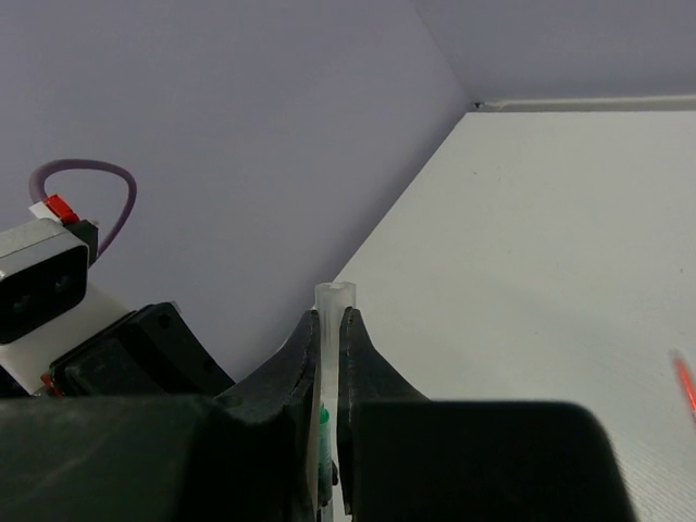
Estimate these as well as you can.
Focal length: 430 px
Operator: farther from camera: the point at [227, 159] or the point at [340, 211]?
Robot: the point at [340, 211]
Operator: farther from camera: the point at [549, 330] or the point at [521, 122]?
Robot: the point at [521, 122]
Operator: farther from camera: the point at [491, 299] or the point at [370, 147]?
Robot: the point at [370, 147]
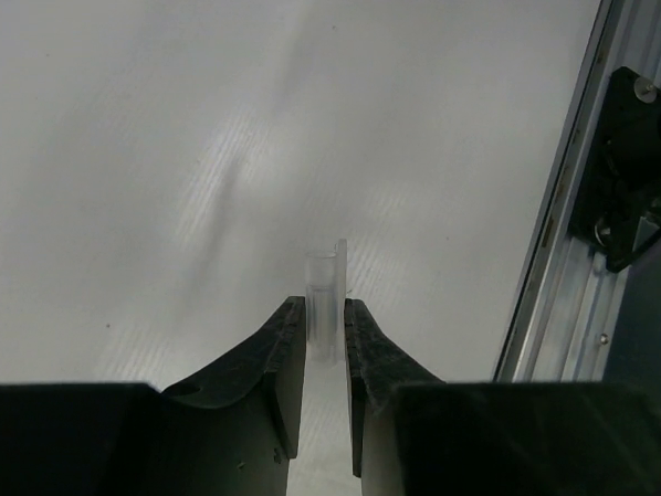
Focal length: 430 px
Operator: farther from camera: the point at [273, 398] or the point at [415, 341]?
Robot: the point at [415, 341]
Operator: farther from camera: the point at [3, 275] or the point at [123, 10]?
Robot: the point at [123, 10]
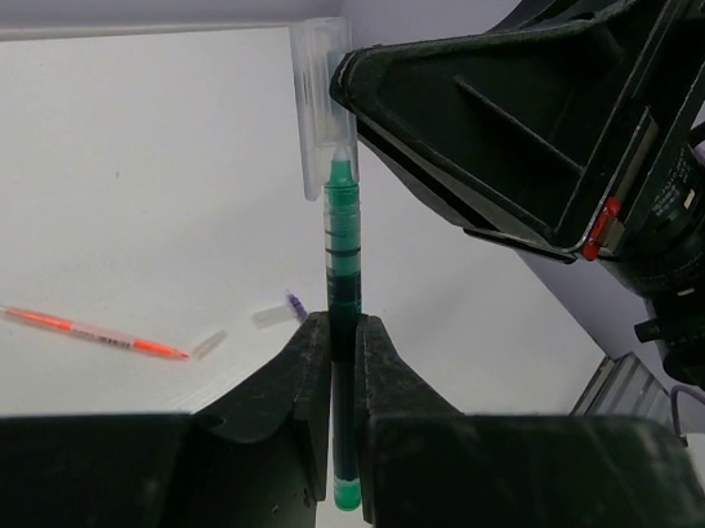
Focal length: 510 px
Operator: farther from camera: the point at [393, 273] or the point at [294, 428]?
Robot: the point at [393, 273]
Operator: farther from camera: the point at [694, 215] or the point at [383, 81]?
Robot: the point at [694, 215]
